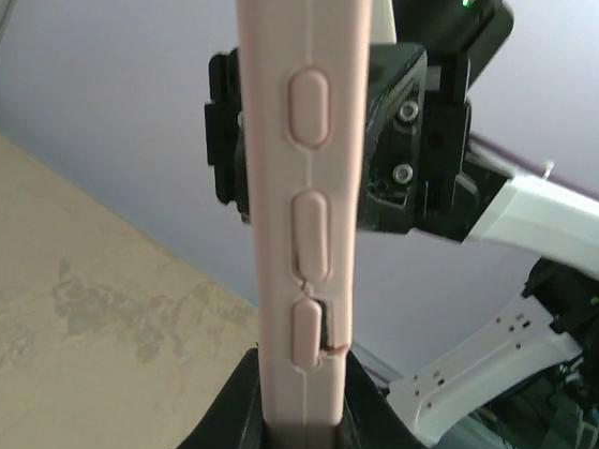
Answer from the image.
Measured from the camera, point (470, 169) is 26.0 centimeters away.
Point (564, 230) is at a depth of 31.9 centimeters.
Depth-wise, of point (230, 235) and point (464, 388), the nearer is point (464, 388).
